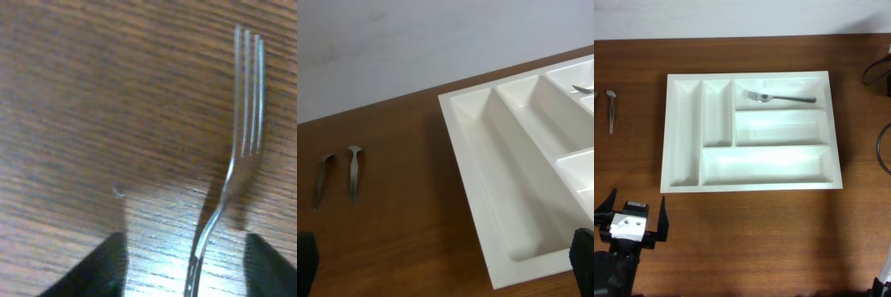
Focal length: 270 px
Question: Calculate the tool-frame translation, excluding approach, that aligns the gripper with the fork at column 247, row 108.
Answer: Move 23 mm right and 44 mm up.

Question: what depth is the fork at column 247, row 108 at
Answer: Estimated at 96 mm.

